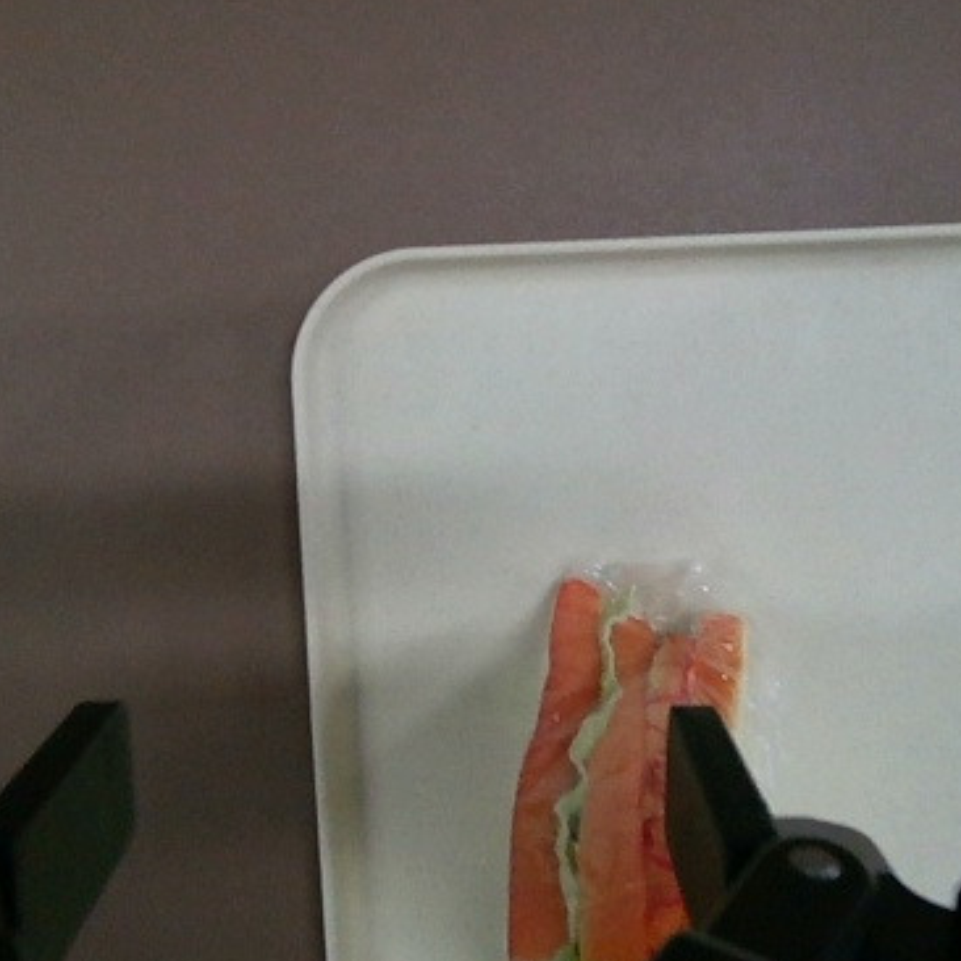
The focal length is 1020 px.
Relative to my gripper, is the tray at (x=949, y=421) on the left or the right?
right

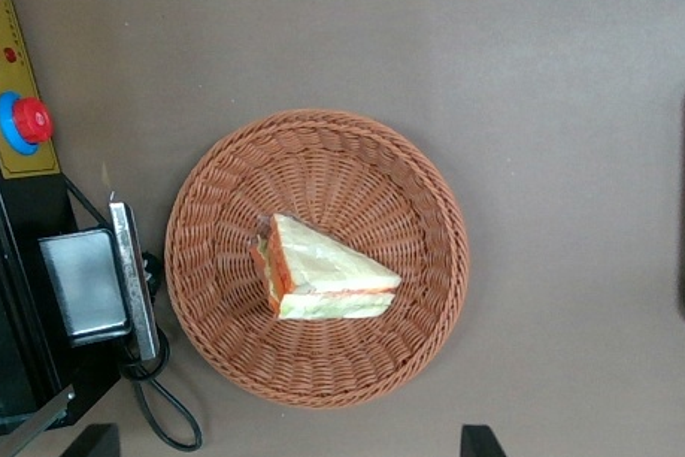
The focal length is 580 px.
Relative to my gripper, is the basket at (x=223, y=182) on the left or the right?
left

